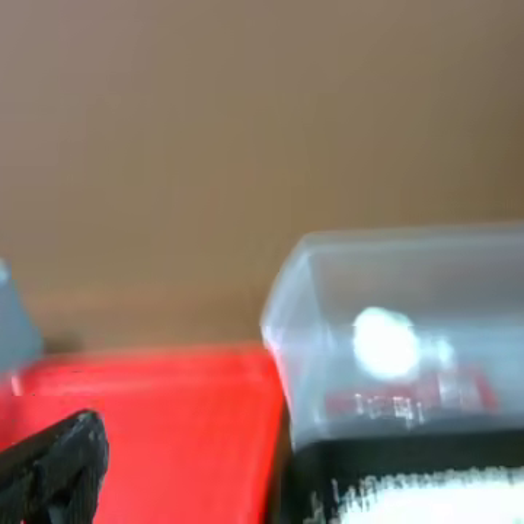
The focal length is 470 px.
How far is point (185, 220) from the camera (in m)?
0.625
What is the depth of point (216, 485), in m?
0.334
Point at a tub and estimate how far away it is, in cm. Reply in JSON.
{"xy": [513, 293], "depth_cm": 45.9}
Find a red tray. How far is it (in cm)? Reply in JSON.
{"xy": [150, 408], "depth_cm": 42.1}
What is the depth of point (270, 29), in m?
0.532
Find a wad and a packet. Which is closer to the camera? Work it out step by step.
Wad: at (384, 342), depth ≈ 41.4 cm
Packet: at (425, 396), depth ≈ 36.4 cm
Compare the depths: 36.4 < 41.4
Answer: packet
